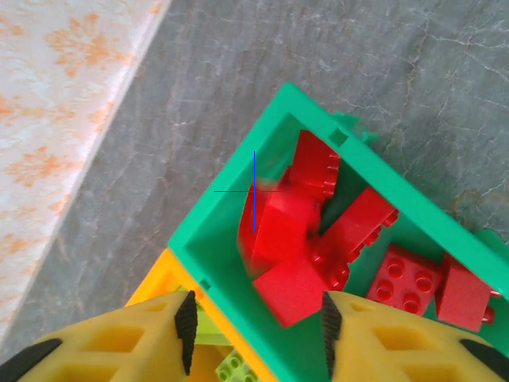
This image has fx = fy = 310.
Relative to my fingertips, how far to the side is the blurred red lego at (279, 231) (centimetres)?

Approximately 1.1 cm right.

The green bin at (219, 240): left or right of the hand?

The answer is left.

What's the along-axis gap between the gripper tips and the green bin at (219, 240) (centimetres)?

Still 9.8 cm.

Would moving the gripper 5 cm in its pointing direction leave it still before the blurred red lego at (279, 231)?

yes

